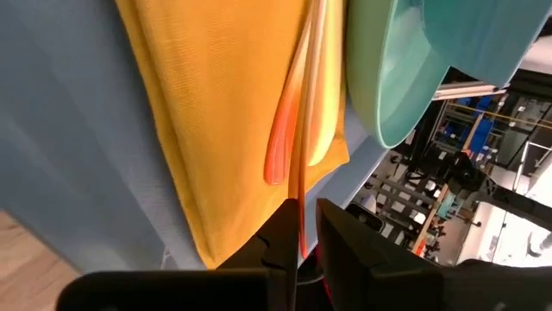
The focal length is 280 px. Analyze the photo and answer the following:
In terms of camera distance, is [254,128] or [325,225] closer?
[325,225]

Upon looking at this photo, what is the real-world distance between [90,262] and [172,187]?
3.5 cm

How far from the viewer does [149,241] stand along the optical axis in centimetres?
10.7

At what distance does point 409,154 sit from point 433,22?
57.6 centimetres

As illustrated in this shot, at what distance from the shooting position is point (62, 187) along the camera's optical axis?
0.074 m

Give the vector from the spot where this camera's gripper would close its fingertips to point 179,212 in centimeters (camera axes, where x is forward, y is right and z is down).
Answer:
(0.5, -5.1, 0.3)

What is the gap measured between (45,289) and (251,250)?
70 millimetres

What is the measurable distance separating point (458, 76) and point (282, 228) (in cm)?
57.7

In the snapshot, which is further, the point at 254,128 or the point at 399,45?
the point at 399,45

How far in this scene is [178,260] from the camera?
0.414ft

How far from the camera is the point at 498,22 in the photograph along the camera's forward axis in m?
0.142

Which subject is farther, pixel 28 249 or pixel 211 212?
pixel 211 212

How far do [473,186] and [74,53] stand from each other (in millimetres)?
751

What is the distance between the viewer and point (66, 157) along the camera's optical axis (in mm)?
72

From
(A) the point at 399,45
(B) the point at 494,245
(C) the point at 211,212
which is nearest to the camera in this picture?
(C) the point at 211,212

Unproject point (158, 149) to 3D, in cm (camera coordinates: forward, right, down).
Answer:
(9.4, -4.1, -0.3)

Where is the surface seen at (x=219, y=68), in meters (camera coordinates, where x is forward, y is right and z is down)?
(0.091, -0.019, -0.029)

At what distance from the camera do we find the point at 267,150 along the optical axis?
0.135 metres

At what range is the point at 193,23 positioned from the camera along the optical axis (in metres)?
0.077

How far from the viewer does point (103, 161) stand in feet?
0.262

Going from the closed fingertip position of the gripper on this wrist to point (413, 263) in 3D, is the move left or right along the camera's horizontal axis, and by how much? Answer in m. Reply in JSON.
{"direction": "right", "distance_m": 0.019}

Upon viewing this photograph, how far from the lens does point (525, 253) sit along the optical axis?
3367 millimetres

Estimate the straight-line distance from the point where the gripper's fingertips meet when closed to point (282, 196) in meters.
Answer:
0.057

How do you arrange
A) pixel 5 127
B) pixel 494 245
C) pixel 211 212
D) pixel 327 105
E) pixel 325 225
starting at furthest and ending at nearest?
1. pixel 494 245
2. pixel 327 105
3. pixel 211 212
4. pixel 325 225
5. pixel 5 127

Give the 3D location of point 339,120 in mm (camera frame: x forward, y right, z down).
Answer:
(181, 40, -25)

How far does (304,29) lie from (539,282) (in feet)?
0.361

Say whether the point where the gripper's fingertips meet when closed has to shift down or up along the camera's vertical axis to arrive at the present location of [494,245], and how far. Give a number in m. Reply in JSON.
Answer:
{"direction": "down", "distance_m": 1.087}
